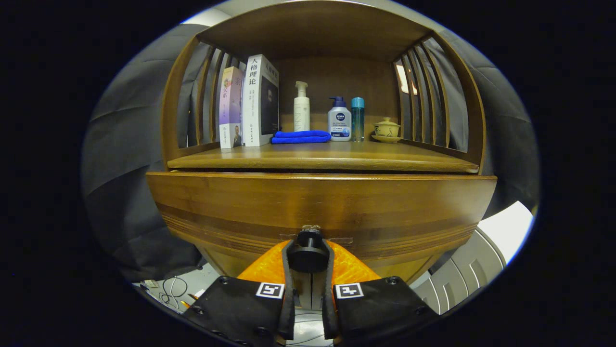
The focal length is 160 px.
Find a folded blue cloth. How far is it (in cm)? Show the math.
Pixel: (301, 137)
Endpoints: (272, 137), (331, 136)
Span in pixels = √((331 - 272)² + (137 - 136)²) = 59 px
Real span ≈ 13.3 cm
Depth = focal length · real span / span in pixels = 160 · 13.3 / 59 = 36.1 cm
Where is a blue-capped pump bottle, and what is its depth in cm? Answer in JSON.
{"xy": [339, 120], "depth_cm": 36.7}
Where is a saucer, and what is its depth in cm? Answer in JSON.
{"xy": [386, 139], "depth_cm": 38.6}
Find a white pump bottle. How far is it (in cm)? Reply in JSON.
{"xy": [301, 109], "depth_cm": 36.6}
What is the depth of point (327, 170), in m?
0.17
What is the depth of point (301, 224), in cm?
15.1
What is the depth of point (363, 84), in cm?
41.4
